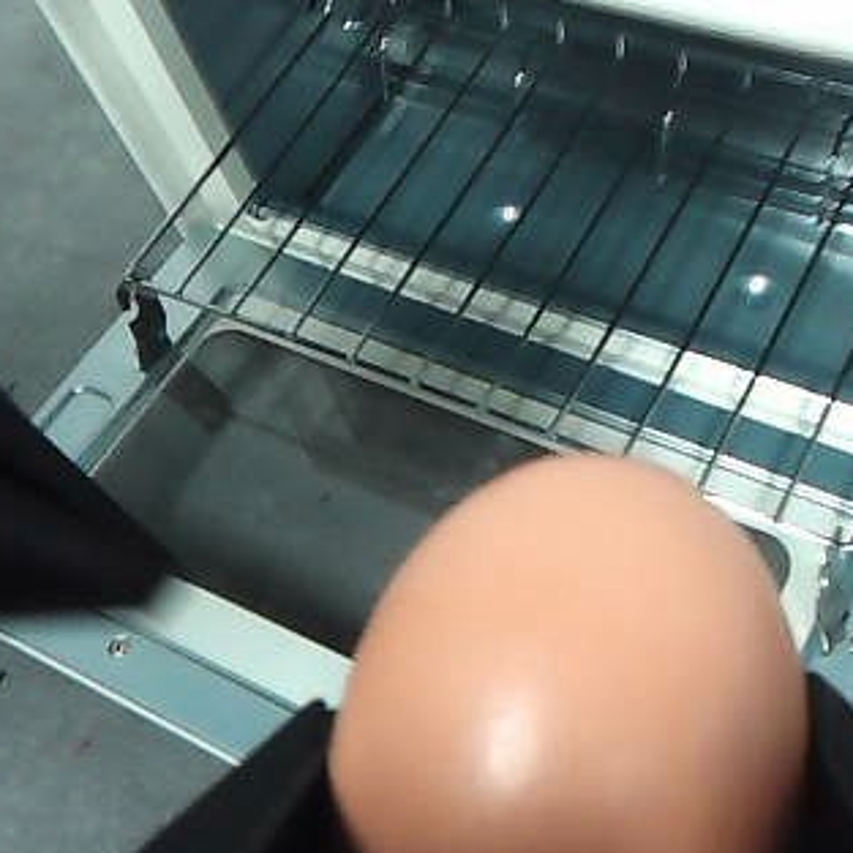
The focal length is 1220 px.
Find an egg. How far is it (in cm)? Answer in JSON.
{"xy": [570, 734], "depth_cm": 9.3}
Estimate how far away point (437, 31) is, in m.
0.497
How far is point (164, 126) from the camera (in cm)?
40.8
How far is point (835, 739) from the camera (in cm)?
10.6
